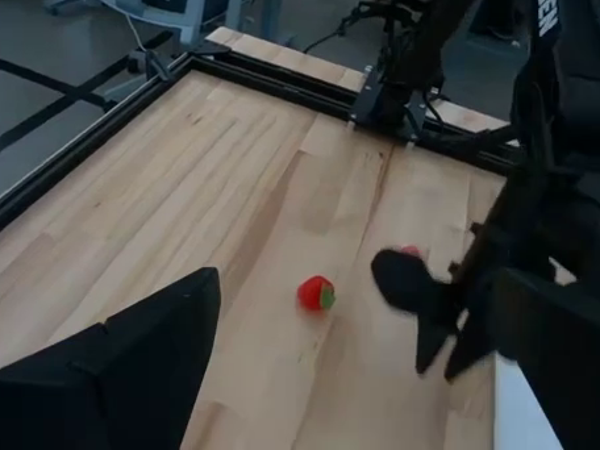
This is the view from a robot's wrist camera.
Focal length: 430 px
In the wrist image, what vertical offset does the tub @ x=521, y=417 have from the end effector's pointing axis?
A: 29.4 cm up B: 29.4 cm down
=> B
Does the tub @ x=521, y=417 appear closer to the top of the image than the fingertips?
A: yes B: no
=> B
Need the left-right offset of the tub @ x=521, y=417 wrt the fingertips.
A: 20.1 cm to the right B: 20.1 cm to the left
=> A
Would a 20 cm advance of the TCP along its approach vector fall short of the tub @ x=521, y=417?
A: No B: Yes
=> B
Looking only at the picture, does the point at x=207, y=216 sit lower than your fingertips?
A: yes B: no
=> B
